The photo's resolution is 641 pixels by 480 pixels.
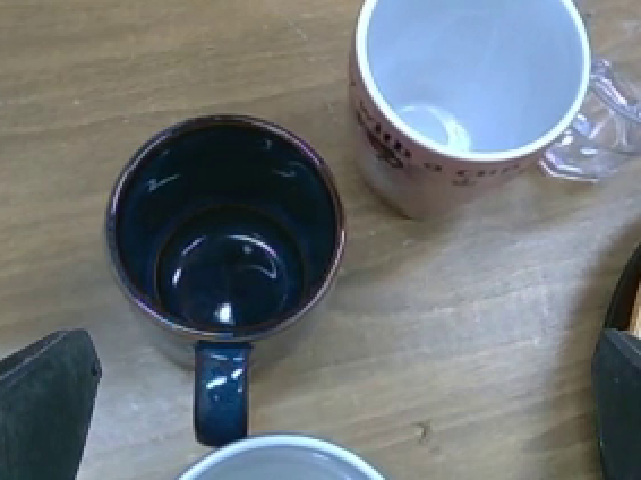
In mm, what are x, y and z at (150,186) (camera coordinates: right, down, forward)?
(-47, -15, 253)

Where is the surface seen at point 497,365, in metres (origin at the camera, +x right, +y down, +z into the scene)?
(0.063, 0.045, 0.315)

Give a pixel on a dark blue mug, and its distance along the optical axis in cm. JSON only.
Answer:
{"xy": [227, 232], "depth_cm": 30.4}

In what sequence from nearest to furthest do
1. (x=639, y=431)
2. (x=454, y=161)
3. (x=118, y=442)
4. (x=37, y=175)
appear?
(x=639, y=431)
(x=454, y=161)
(x=118, y=442)
(x=37, y=175)

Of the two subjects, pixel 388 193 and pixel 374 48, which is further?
pixel 388 193

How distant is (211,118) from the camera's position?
0.24 m

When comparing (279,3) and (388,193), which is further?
(279,3)

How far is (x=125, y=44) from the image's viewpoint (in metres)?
0.34

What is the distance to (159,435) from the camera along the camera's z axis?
0.982ft

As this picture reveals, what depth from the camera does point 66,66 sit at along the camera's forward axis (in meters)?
0.33

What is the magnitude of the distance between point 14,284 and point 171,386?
0.06 m

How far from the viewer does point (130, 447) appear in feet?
0.98

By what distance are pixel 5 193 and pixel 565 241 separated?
0.667ft

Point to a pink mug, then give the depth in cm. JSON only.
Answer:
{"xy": [469, 84], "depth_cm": 30.9}

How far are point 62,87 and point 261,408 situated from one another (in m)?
0.14

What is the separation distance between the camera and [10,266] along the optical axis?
31.1cm

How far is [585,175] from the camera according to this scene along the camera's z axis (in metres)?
0.33

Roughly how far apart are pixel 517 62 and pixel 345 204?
0.08 m

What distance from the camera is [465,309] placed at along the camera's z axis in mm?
319
